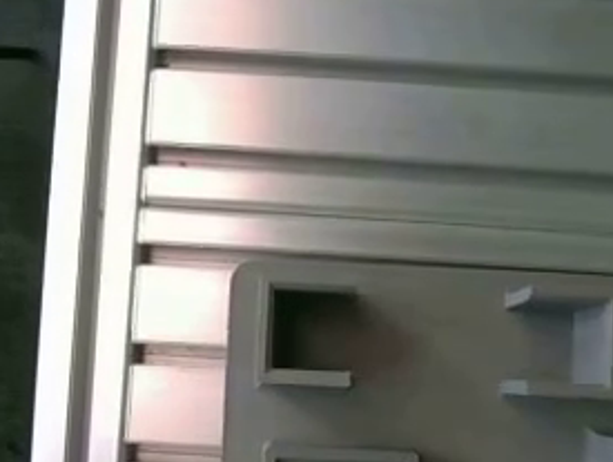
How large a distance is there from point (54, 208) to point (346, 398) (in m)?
0.140

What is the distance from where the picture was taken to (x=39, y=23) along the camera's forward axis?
1.272 m

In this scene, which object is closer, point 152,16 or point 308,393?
point 308,393

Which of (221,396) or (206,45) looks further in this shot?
(206,45)

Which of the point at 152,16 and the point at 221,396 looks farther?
the point at 152,16

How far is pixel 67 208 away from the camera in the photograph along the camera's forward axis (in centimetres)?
35.9

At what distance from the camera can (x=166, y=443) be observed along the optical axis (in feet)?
1.138

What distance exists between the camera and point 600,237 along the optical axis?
357 mm

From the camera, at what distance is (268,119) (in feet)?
1.199

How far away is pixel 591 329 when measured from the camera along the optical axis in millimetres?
323

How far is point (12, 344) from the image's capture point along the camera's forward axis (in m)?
1.198

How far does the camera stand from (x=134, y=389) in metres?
0.350

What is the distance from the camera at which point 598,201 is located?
36.0 cm

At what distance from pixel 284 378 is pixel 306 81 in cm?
12.8

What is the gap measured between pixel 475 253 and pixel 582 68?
8.7cm

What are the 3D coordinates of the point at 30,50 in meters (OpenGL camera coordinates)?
(-0.385, 0.248, -1.266)

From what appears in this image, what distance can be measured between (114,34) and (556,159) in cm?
18.7

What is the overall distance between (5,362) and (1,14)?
486mm

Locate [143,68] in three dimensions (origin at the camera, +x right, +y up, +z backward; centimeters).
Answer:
(-6.6, 6.5, -36.8)

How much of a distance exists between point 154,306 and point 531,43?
186mm

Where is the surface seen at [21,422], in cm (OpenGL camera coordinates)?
(-38.8, -26.0, -117.9)
